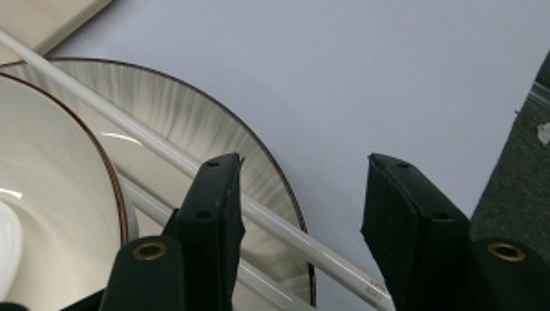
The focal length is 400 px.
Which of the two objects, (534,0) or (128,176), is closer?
(128,176)

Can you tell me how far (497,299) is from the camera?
57 millimetres

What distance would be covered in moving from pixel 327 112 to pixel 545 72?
1162mm

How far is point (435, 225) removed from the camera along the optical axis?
0.236 ft

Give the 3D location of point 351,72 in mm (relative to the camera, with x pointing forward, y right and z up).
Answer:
(217, 41, 45)

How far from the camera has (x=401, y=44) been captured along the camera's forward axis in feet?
0.76

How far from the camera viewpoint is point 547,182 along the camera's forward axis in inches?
36.93

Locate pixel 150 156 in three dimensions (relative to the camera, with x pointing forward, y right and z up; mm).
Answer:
(170, -53, -1)

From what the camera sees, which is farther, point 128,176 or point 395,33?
point 395,33

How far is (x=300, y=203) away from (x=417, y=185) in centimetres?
9.8

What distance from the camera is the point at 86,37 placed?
0.21 metres

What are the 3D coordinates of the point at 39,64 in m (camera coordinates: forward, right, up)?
(0.161, -0.096, 0.037)

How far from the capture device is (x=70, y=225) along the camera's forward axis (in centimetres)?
13.5

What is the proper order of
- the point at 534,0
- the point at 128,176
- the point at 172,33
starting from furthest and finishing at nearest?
the point at 534,0 → the point at 172,33 → the point at 128,176

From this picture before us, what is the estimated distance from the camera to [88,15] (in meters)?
0.21

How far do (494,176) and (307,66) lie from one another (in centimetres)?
87.1

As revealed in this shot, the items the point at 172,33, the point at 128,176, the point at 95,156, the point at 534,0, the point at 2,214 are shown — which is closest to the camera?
the point at 95,156

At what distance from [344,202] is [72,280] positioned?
115mm

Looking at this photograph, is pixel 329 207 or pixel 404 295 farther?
pixel 329 207

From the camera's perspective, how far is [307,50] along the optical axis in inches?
8.67

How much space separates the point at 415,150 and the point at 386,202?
12.1 centimetres

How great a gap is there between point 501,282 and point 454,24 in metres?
0.22

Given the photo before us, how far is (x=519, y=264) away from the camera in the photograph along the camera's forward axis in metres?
0.06
